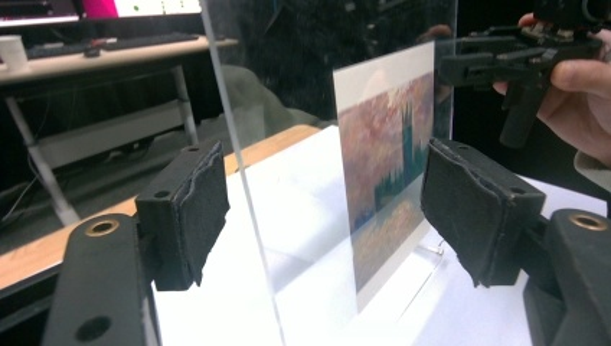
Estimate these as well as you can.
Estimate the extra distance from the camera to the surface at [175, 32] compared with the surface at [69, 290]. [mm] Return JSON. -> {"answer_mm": 1670}
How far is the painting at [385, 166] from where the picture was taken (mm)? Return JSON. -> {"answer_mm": 225}
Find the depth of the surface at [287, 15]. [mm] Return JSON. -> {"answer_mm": 134}
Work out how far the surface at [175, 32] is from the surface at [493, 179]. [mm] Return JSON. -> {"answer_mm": 1979}
